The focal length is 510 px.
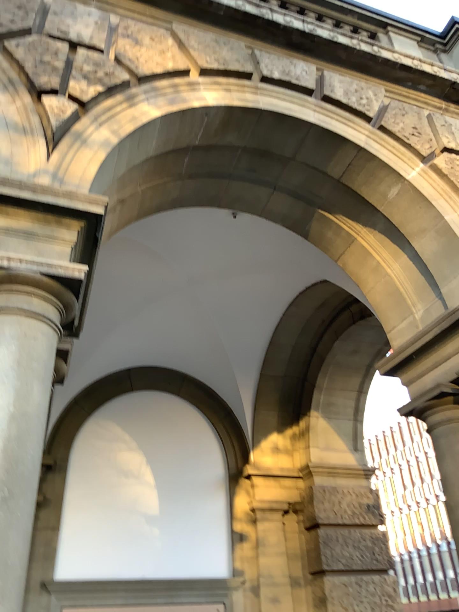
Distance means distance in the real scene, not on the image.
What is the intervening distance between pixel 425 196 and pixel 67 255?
260cm

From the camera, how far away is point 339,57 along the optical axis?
13.5 feet

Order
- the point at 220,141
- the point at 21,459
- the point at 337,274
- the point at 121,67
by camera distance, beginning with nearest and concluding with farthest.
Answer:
the point at 21,459 → the point at 121,67 → the point at 220,141 → the point at 337,274

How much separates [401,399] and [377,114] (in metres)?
2.19

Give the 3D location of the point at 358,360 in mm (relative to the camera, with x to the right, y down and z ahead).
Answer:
(1082, 508, 4223)

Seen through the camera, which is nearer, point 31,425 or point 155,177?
point 31,425

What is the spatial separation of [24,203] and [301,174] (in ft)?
7.90

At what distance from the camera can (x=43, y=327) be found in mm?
2172

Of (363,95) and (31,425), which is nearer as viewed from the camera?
(31,425)

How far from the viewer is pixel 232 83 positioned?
3.56 m

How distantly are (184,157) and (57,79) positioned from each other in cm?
112

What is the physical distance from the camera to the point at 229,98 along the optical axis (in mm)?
3480

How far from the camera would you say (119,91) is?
3.07 metres

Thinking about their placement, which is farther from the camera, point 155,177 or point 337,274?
point 337,274

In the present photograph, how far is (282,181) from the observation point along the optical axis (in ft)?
13.8

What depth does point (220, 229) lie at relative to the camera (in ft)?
15.5

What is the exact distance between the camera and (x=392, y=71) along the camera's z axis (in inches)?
167

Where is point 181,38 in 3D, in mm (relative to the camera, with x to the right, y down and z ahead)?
(-327, -1832, 3557)

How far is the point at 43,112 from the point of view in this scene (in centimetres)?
273

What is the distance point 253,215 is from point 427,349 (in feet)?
6.09

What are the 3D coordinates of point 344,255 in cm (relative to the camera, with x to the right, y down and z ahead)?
(100, -38, 440)

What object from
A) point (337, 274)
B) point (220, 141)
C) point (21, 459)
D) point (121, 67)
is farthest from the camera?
point (337, 274)

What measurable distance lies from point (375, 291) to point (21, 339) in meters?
3.03
